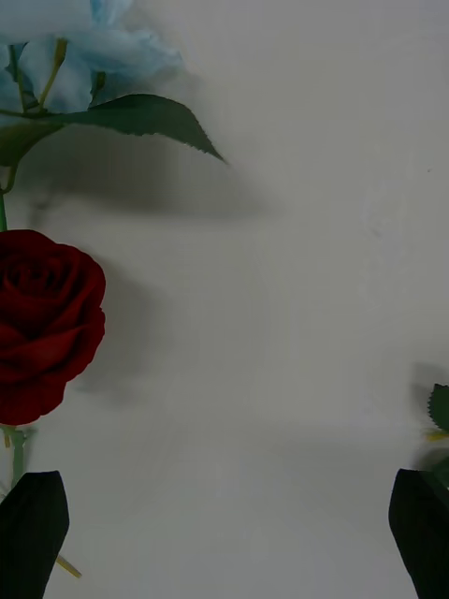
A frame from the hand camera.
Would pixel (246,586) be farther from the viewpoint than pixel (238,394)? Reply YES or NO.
YES.
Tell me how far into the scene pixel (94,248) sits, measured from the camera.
0.211m.
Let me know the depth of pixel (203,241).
0.205m.
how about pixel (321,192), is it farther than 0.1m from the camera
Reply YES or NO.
YES.
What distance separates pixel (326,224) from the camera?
0.198m.
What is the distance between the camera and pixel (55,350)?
0.165m.
